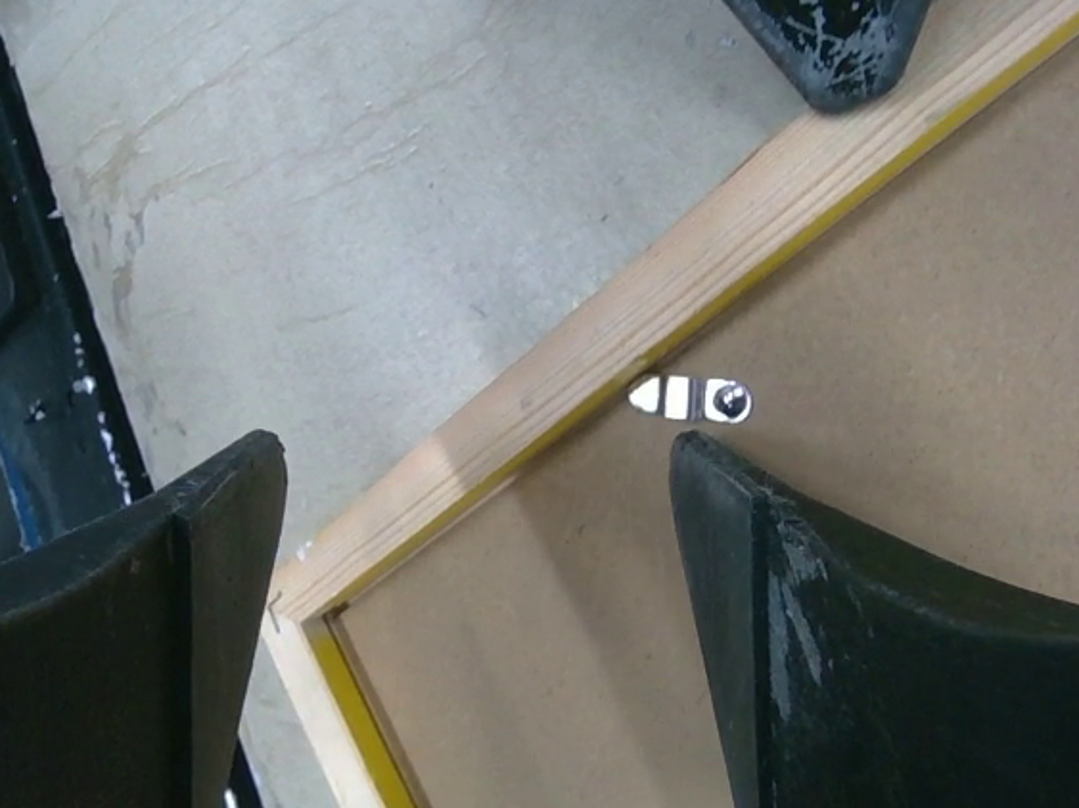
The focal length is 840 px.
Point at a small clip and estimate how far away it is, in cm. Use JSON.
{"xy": [677, 397], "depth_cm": 15.5}
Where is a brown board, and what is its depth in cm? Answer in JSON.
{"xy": [1005, 357], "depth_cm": 12.5}
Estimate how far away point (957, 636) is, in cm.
6.1
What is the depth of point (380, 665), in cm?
20.0
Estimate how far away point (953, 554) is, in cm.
13.0
